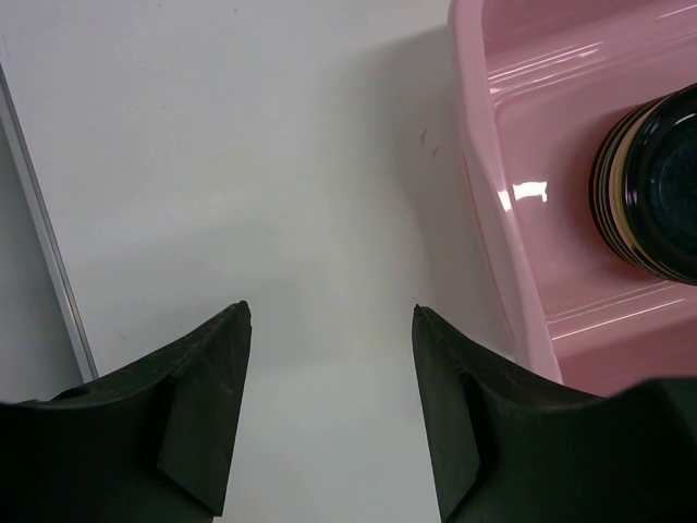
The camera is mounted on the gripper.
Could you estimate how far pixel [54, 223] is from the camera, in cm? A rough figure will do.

39

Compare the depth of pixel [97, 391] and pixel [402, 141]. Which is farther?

pixel [402, 141]

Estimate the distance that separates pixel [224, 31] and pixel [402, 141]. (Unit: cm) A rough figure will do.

18

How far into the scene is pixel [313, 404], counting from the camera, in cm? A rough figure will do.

39

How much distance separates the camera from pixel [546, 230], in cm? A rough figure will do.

38

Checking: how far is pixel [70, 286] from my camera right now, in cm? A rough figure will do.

39

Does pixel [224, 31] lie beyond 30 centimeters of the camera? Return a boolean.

true

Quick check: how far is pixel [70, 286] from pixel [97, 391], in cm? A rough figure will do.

39

